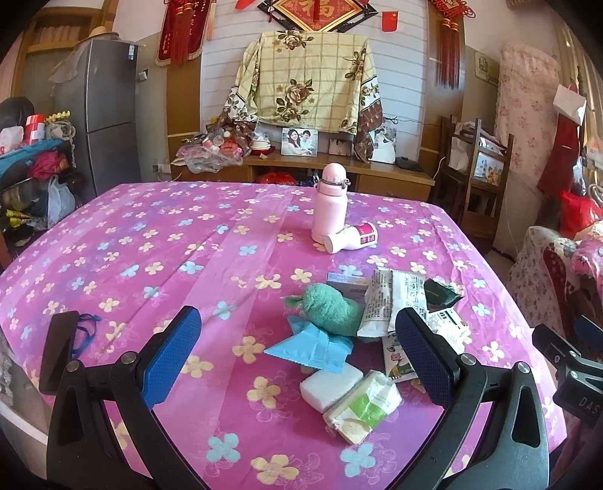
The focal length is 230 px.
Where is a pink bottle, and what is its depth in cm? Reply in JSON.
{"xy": [329, 206], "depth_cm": 44.6}
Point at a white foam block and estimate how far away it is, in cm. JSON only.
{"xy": [323, 388], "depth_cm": 20.1}
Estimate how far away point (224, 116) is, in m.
1.34
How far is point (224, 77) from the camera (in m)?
1.35
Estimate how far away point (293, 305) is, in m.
0.27
